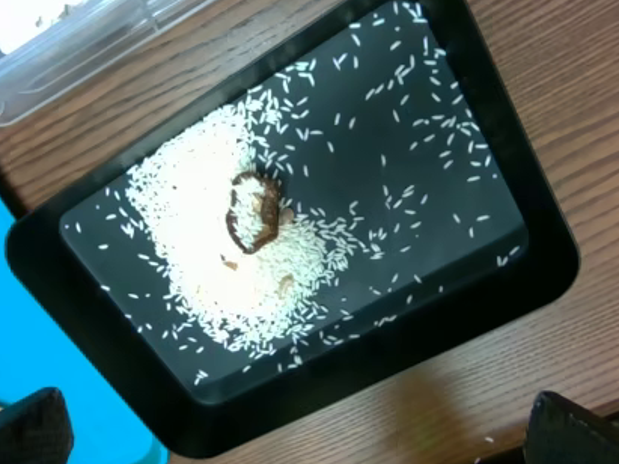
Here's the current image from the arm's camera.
Query: Is the spot at (573, 280) located more distant from the camera compared to the spot at (2, 237)?
A) Yes
B) No
Result: B
Query: At what distance from the camera does the spot at (243, 125) appear?
A) 10.8 inches
B) 7.5 inches
Result: A
Query: I wonder if the spot at (589, 354) is further away from the camera than the spot at (342, 86).
A) Yes
B) No
Result: A
Query: Say the depth of the spot at (283, 76).
A) 15.5 inches
B) 10.4 inches
Result: B
Query: What's the depth to the spot at (270, 430)?
A) 2.6 inches
B) 11.9 inches
C) 5.5 inches
D) 1.2 inches
Result: B
Query: What is the Euclidean distance between the spot at (283, 76) and the spot at (342, 86)?
Result: 1.3 inches
